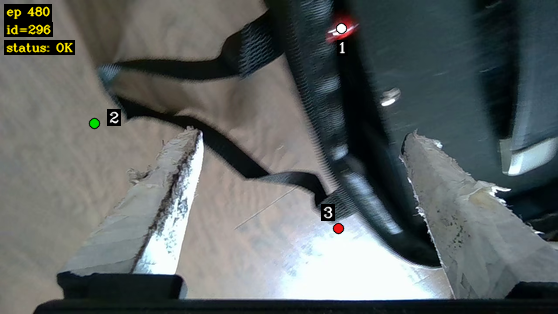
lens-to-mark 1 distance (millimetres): 140
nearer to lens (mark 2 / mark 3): mark 2
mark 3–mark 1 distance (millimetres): 326
